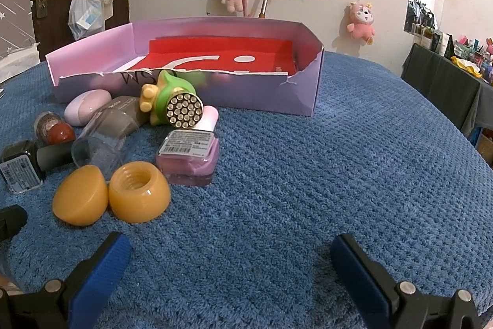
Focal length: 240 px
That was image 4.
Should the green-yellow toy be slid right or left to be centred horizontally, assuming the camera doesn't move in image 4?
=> right
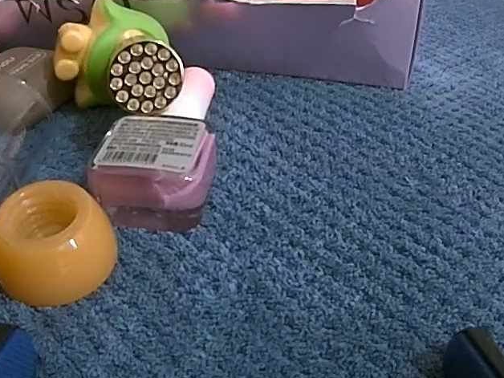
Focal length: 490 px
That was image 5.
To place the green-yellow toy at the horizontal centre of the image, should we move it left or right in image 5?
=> right
